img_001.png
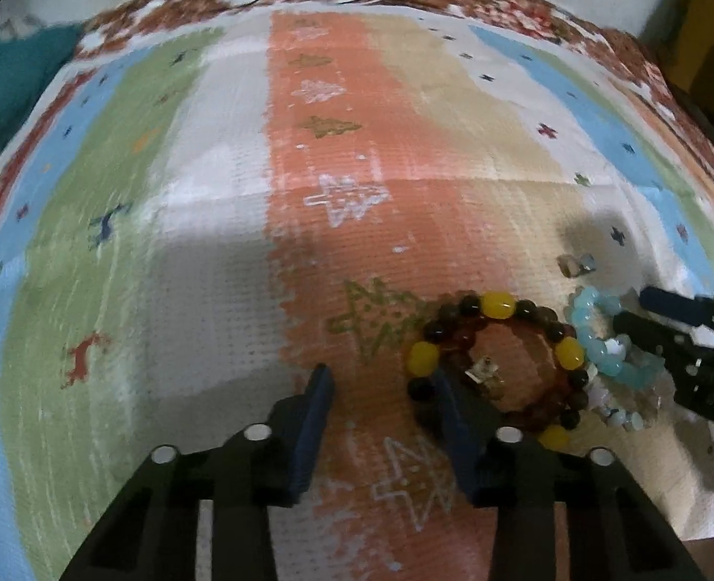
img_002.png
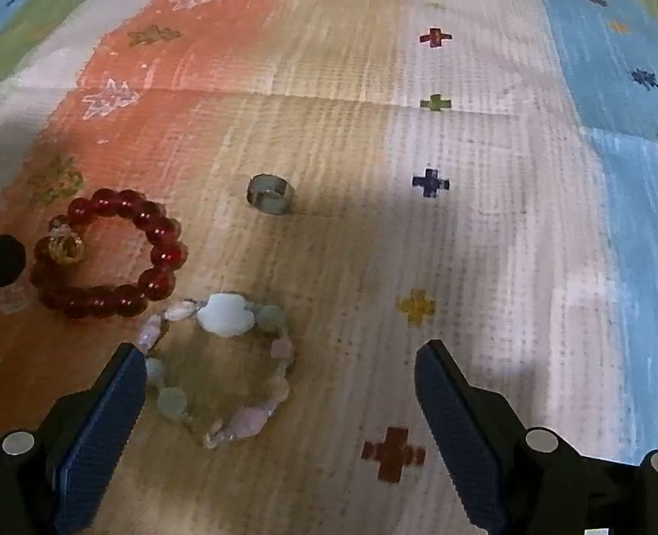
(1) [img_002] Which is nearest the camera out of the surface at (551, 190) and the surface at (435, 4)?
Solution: the surface at (551, 190)
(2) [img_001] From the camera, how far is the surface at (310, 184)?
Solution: 0.168 m
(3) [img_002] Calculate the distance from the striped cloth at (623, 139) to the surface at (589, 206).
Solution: 0.060 m
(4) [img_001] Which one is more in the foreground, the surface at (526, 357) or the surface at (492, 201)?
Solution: the surface at (526, 357)
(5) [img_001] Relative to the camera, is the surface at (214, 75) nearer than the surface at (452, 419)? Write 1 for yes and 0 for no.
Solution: 0
